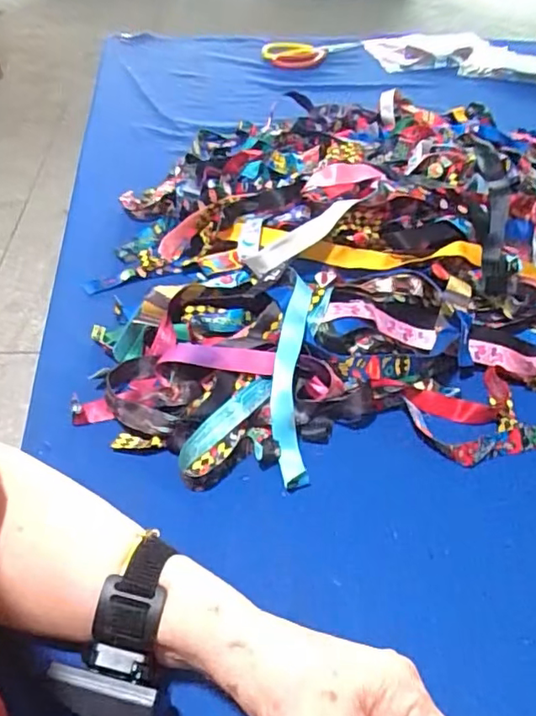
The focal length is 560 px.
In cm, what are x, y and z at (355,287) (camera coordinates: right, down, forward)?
(8.6, -6.9, 56.1)

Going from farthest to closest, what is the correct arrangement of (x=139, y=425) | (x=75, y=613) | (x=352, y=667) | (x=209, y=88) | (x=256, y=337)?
(x=209, y=88), (x=256, y=337), (x=139, y=425), (x=75, y=613), (x=352, y=667)

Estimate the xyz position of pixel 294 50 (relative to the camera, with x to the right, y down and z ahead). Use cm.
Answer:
(5.8, -69.2, 128.2)

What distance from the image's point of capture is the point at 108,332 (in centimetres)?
54.8

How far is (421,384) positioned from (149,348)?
0.260 metres

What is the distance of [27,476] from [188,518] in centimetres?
12.3

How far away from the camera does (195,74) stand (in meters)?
1.122

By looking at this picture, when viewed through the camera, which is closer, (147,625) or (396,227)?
(147,625)

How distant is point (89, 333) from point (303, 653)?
0.373 m

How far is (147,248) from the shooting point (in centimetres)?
64.5

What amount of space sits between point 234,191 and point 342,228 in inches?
6.47

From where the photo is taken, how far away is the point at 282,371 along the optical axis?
1.602 ft

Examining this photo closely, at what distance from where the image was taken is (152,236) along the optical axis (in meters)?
0.660

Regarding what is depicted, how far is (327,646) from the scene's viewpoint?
0.296 metres

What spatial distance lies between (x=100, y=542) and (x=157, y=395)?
0.165m

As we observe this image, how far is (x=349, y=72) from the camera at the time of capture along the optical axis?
3.942ft

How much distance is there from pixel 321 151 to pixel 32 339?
48.08 inches

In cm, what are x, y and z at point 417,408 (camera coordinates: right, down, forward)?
(13.4, 4.6, 51.1)

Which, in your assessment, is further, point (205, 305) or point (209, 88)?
point (209, 88)

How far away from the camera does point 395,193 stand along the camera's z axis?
1.983ft

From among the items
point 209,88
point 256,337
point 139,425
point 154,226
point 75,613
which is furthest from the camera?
point 209,88

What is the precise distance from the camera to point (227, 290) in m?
0.557

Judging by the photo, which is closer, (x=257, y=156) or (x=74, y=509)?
(x=74, y=509)
